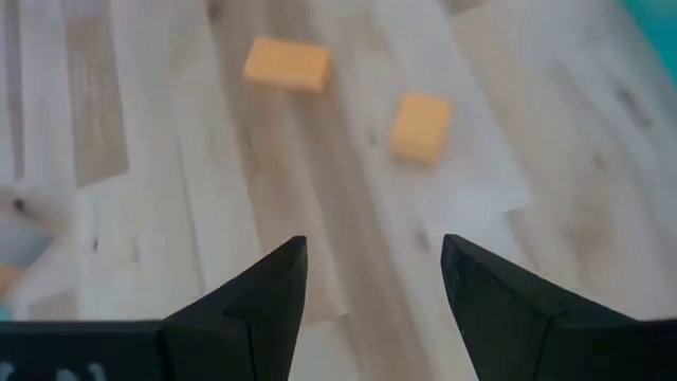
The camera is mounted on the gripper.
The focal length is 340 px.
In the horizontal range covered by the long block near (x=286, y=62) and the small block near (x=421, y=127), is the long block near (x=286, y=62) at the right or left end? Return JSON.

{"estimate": "left"}

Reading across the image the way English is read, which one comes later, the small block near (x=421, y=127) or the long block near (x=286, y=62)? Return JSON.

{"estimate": "the small block"}

